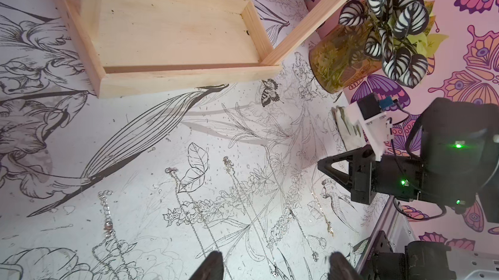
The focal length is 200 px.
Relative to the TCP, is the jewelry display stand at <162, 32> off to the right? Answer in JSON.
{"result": false}
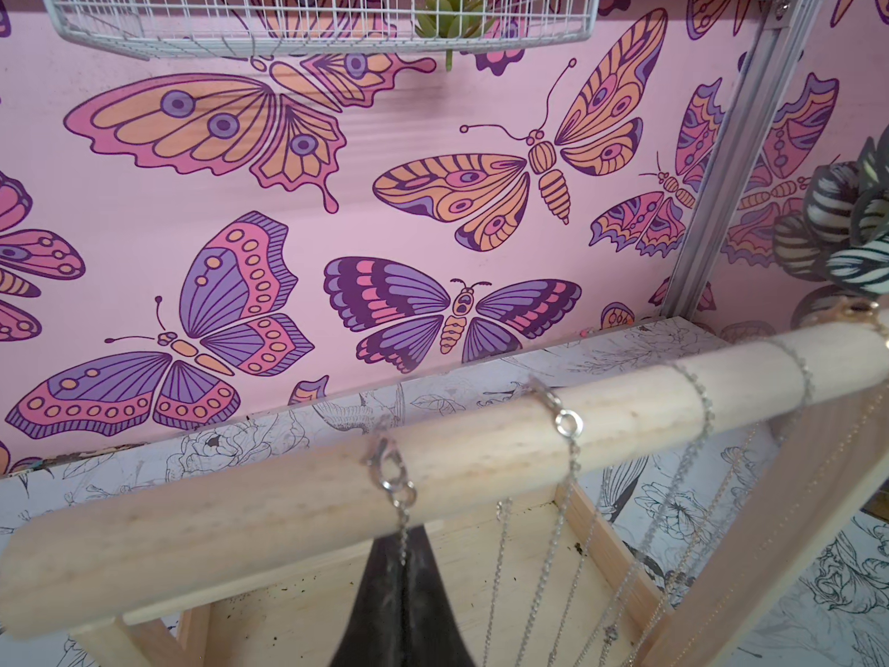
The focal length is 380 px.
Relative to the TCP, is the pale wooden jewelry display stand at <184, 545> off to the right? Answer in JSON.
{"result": false}
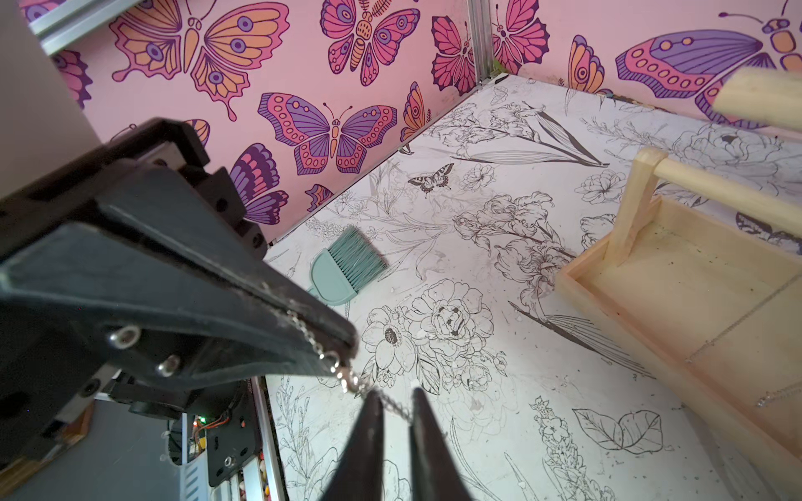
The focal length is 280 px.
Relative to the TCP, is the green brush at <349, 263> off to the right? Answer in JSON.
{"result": false}
